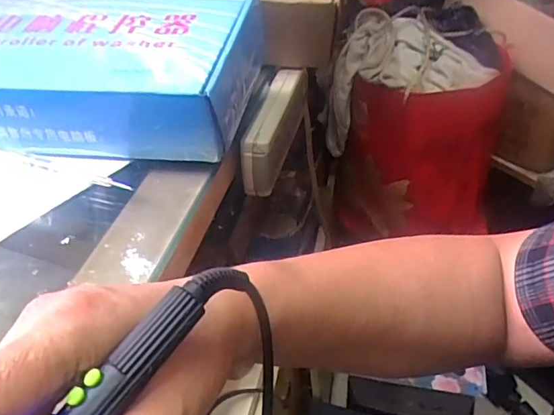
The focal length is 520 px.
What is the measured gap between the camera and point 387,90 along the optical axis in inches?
29.05

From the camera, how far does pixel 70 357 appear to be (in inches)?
7.35

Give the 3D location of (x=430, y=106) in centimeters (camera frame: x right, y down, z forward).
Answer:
(21.4, -14.1, 72.7)

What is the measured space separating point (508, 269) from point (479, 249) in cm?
2.4

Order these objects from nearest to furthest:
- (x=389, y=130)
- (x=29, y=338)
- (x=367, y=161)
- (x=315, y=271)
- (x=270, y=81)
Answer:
(x=29, y=338), (x=315, y=271), (x=270, y=81), (x=389, y=130), (x=367, y=161)

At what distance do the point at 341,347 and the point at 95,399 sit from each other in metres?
0.165

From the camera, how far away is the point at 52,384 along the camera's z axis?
0.182 m

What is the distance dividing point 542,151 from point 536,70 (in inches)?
5.83

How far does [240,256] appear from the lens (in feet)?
2.473

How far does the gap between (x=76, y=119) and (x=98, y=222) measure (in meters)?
0.085

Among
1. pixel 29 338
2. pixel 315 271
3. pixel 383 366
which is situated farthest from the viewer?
pixel 383 366

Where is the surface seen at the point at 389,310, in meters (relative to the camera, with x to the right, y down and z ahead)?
(0.070, 0.064, 0.322)

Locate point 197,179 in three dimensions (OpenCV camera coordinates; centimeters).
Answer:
(-6.4, -2.2, 41.5)

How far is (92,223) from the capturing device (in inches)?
16.84

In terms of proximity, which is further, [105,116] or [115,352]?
[105,116]

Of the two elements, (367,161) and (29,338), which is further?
(367,161)

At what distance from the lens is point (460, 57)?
0.776 m

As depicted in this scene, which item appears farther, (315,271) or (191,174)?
(191,174)

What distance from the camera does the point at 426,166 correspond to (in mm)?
811

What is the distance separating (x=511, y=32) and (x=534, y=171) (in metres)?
0.260

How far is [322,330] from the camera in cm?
30.1

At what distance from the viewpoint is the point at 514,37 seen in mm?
809
